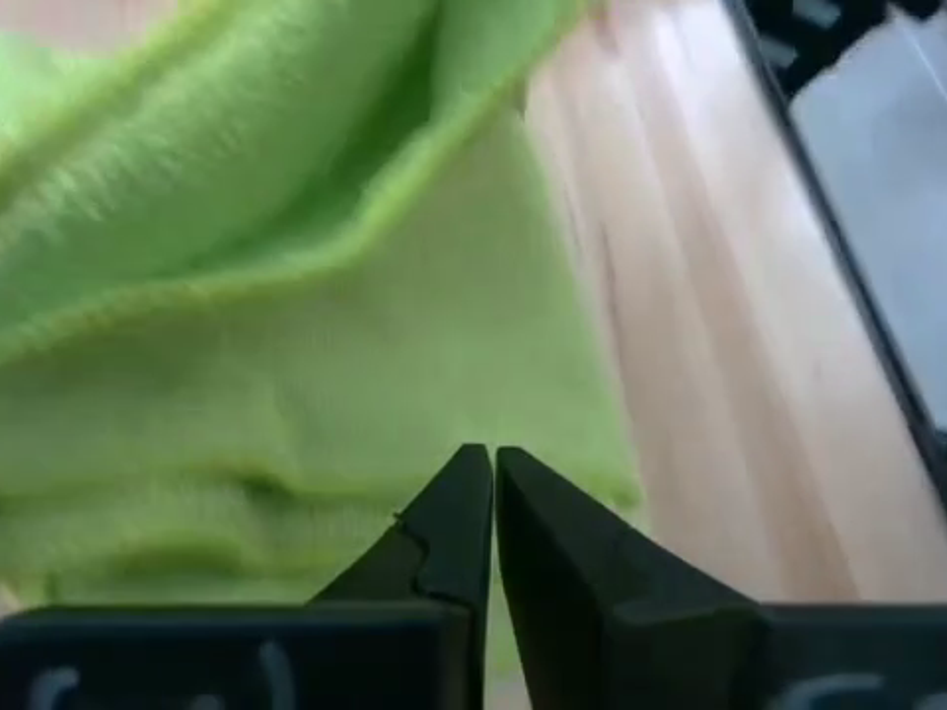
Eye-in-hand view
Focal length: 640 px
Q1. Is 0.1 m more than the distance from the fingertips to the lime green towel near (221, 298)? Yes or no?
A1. Yes

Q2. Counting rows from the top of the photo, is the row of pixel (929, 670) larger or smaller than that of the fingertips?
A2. Larger

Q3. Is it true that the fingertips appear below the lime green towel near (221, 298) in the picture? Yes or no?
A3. Yes

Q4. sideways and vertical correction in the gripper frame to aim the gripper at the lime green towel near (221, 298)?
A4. 0.053 m to the left, then 0.024 m up

